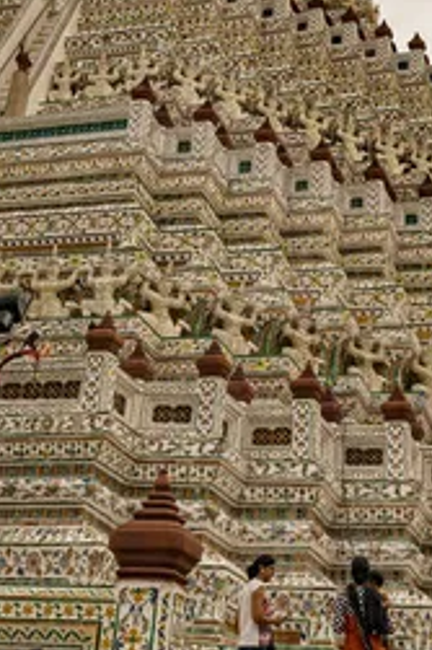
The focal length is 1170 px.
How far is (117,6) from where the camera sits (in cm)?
2403

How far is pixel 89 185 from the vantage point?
55.6 ft

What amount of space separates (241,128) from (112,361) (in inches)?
320

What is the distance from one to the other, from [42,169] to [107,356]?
5996 millimetres

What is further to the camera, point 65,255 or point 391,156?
point 391,156

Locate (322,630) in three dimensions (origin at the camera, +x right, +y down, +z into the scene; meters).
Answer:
(0.88, 2.47, 10.06)

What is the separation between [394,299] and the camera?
1743 centimetres

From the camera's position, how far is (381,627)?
22.1 ft

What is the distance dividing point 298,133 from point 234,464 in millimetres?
10256

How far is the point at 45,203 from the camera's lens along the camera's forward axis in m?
17.0

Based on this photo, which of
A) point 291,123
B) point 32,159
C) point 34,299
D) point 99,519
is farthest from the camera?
point 291,123

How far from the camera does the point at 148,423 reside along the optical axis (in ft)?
41.0

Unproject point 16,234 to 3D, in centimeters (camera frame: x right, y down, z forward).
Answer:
(-277, -127, 1639)

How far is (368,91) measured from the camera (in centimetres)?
2608

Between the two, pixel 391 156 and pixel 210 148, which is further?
pixel 391 156

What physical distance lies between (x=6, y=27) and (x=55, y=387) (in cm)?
1451

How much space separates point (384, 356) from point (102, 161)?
4.95m

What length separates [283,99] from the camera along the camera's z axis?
22625mm

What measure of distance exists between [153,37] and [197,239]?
8.12 metres

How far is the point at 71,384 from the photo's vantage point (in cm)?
1243

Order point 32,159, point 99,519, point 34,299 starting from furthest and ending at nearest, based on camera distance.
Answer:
point 32,159 > point 34,299 > point 99,519

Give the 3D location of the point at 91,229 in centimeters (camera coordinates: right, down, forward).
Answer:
(-169, -130, 1596)
